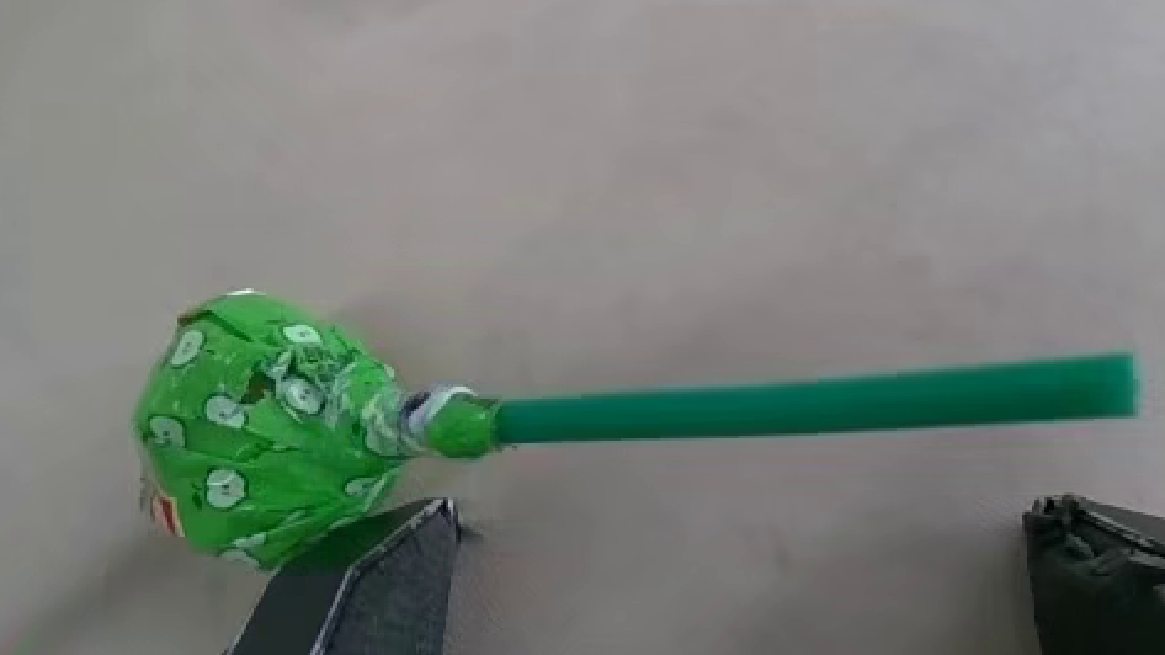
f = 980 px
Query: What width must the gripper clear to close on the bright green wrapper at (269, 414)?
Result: 0.027 meters
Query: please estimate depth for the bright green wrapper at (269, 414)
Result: 0.097 meters
